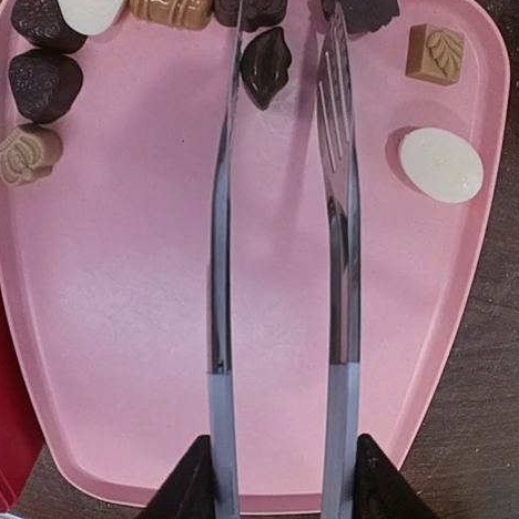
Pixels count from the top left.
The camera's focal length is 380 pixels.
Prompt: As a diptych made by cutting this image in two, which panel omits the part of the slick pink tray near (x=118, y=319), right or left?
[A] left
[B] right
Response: B

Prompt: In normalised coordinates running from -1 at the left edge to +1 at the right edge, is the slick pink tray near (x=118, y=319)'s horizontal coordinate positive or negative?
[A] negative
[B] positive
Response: A

